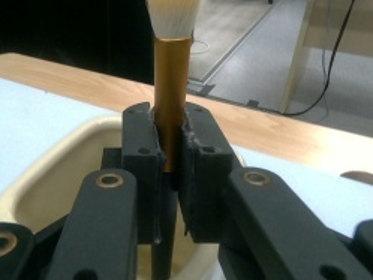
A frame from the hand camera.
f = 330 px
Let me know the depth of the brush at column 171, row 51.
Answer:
0.09 meters from the camera.
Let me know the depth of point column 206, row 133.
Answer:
0.09 meters from the camera.
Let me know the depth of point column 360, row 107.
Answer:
1.74 meters from the camera.
